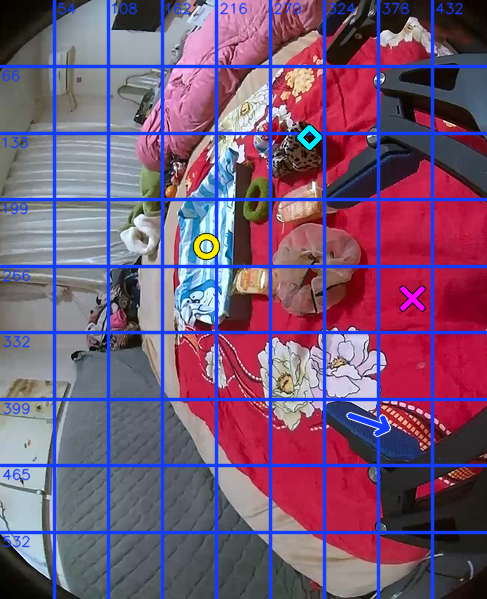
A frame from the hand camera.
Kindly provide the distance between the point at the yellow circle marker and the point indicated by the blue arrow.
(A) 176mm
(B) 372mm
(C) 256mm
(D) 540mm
D
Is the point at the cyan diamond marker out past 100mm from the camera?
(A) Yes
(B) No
A
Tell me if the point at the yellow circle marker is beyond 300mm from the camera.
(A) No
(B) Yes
B
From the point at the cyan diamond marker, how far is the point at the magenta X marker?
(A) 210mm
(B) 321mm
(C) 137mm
A
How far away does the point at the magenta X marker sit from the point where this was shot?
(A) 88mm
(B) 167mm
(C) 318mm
B
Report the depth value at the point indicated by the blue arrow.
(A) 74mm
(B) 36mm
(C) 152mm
A
